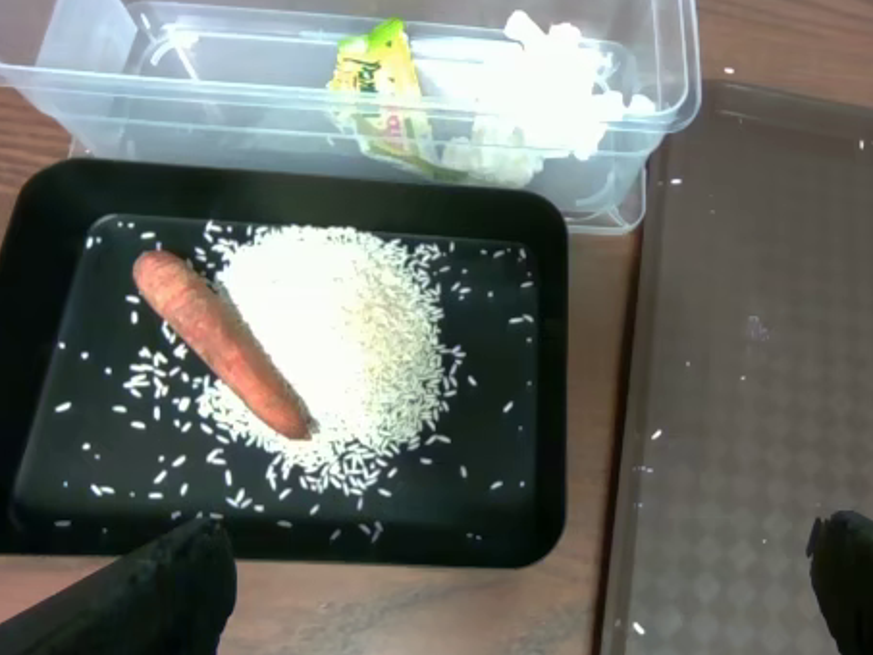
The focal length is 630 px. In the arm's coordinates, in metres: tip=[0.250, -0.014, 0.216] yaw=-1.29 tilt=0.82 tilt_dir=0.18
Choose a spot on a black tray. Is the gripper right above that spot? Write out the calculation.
Black tray: pixel (54, 314)
Where the gripper would land: (464, 558)
Offset right in the image ≈ -0.216 m
Offset up in the image ≈ 0.116 m
Image right, in the arm's axes = (cos(yaw), sin(yaw)) = (cos(-1.29), sin(-1.29)) = (0.277, -0.961)
Image up, in the arm's axes = (-sin(yaw), cos(yaw)) = (0.961, 0.277)
Move = offset right * image right + offset up * image up = -0.216 * (0.277, -0.961) + 0.116 * (0.961, 0.277) = (0.052, 0.240) m
New position = tip + move = (0.250, -0.014) + (0.052, 0.240) = (0.302, 0.226) m
Length of the move = sqrt(0.052^2 + 0.240^2) = 0.246 m
Lined up (within 0.02 m)? 0.246 >= 0.02, so no
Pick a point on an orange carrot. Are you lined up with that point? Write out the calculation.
Orange carrot: pixel (178, 293)
Where the gripper would land: (464, 558)
Offset right in the image ≈ -0.146 m
Offset up in the image ≈ 0.121 m
Image right, in the arm's axes = (cos(yaw), sin(yaw)) = (cos(-1.29), sin(-1.29)) = (0.277, -0.961)
Image up, in the arm's axes = (-sin(yaw), cos(yaw)) = (0.961, 0.277)
Move = offset right * image right + offset up * image up = -0.146 * (0.277, -0.961) + 0.121 * (0.961, 0.277) = (0.076, 0.174) m
New position = tip + move = (0.250, -0.014) + (0.076, 0.174) = (0.326, 0.160) m
Length of the move = sqrt(0.076^2 + 0.174^2) = 0.190 m
Lined up (within 0.02 m)? 0.190 >= 0.02, so no
